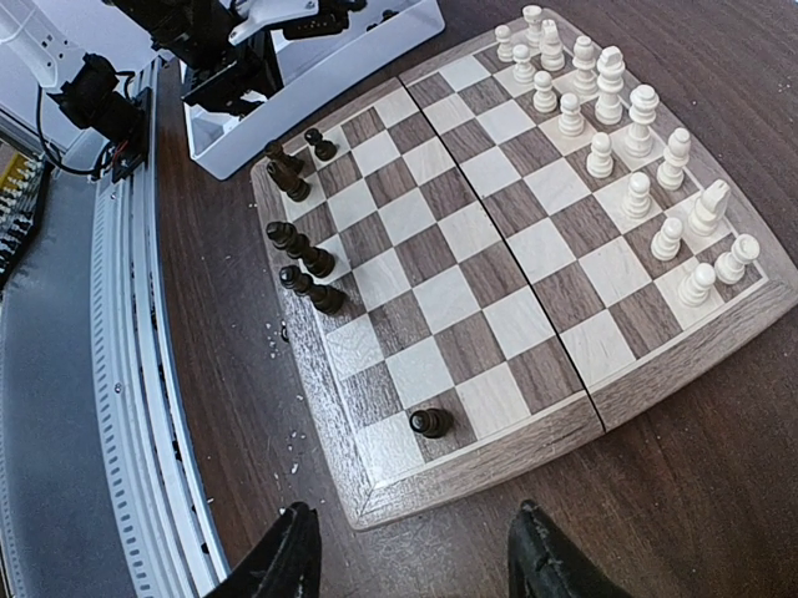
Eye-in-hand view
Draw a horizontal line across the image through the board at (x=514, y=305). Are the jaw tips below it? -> Yes.
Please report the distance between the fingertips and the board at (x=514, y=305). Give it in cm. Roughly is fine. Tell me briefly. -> Close to 14 centimetres.
